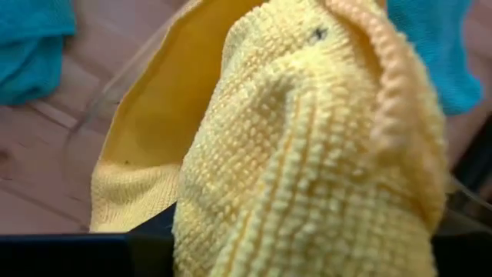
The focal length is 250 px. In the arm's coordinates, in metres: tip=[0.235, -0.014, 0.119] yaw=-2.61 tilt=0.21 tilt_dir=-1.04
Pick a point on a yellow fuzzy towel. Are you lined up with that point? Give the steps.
Yellow fuzzy towel: pixel (277, 128)
Spot straight below the gripper: (274, 181)
Error right in the picture ≈ -0.004 m
Error up in the picture ≈ 0.028 m
Picture right, in the arm's axes = (cos(yaw), sin(yaw)) = (cos(-2.61), sin(-2.61)) = (-0.862, -0.507)
Picture up, in the arm's axes = (-sin(yaw), cos(yaw)) = (0.507, -0.862)
Move = error right * picture right + error up * picture up = -0.004 * (-0.862, -0.507) + 0.028 * (0.507, -0.862) = (0.018, -0.022) m
Target = tip + move = (0.235, -0.014) + (0.018, -0.022) = (0.253, -0.036) m
Distance to move = sqrt(0.018^2 + (-0.022)^2) = 0.028 m
Lined up (within 0.02 m)? 0.028 >= 0.02, so no
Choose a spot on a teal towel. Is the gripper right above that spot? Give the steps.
Teal towel: pixel (36, 20)
Spot straight below the gripper: (274, 181)
Error right in the picture ≈ -0.181 m
Error up in the picture ≈ 0.098 m
Picture right, in the arm's axes = (cos(yaw), sin(yaw)) = (cos(-2.61), sin(-2.61)) = (-0.862, -0.507)
Picture up, in the arm's axes = (-sin(yaw), cos(yaw)) = (0.507, -0.862)
Move = error right * picture right + error up * picture up = -0.181 * (-0.862, -0.507) + 0.098 * (0.507, -0.862) = (0.206, 0.007) m
Target = tip + move = (0.235, -0.014) + (0.206, 0.007) = (0.441, -0.007) m
Distance to move = sqrt(0.206^2 + 0.007^2) = 0.206 m
Lined up (within 0.02 m)? 0.206 >= 0.02, so no
